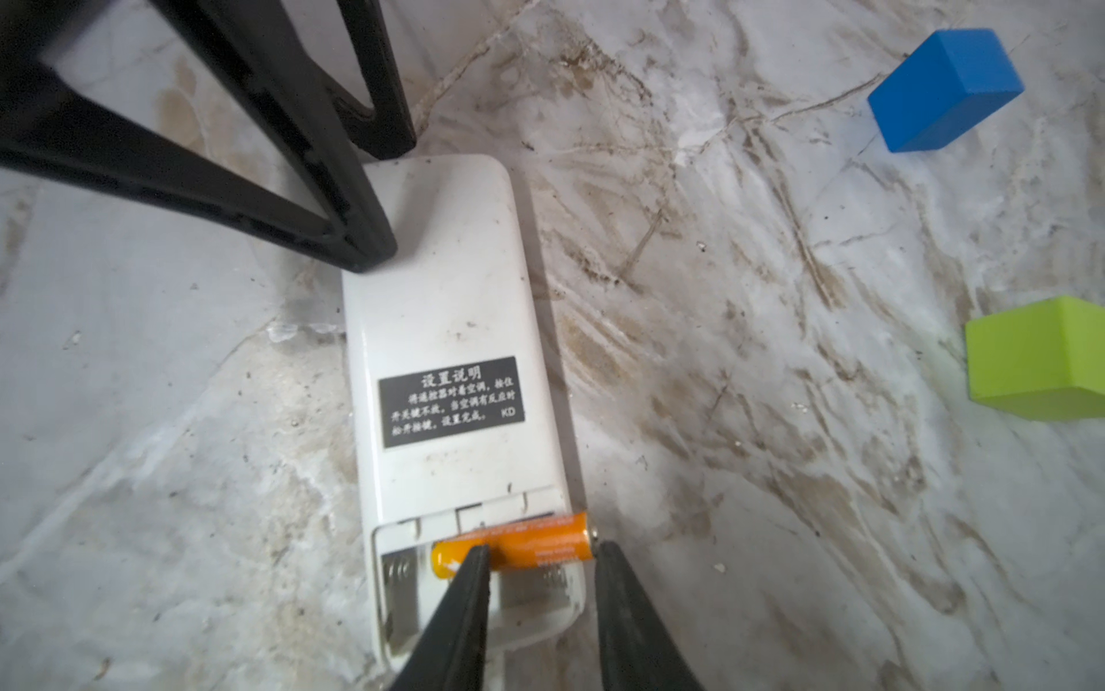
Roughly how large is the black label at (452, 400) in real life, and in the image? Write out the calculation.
Actual span ≈ 3.7 cm
Edge pixels: (381, 414), (519, 388)
Span in the image = √((519 - 381)² + (414 - 388)²) = 140 px
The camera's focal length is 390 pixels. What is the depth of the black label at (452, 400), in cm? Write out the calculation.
Depth = focal length × actual span / span in the image = 390 × 3.7 / 140 = 10.3 cm
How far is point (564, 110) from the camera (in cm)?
15.7
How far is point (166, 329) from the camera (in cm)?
11.7
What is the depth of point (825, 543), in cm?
12.6
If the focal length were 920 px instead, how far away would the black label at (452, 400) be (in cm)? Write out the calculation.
Depth = focal length × actual span / span in the image = 920 × 3.7 / 140 = 24.3 cm
